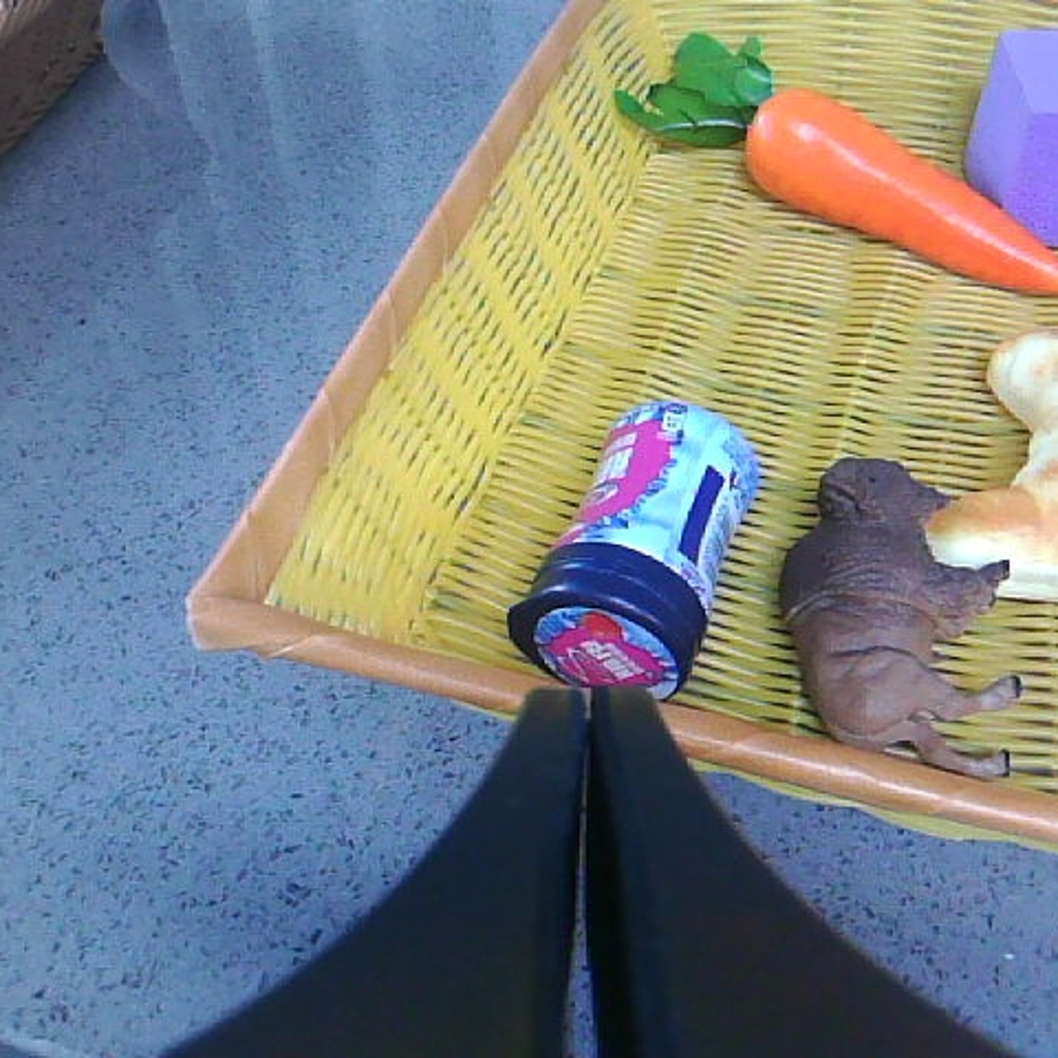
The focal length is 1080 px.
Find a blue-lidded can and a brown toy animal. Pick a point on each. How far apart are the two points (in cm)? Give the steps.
Blue-lidded can: at (638, 554), depth ≈ 27.5 cm
Brown toy animal: at (891, 609), depth ≈ 29.5 cm
Difference in the image plane ≈ 7.1 cm
Depth difference = 29.5 - 27.5 = 2.0 cm
Distance = sqrt(difference in the image plane^2 + depth difference^2) = sqrt(7.1^2 + 2.0^2) = 7.4 cm
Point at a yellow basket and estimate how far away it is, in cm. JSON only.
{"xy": [395, 329], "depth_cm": 30.8}
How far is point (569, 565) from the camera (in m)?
0.28
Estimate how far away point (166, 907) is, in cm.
28.0
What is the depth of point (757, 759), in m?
0.22
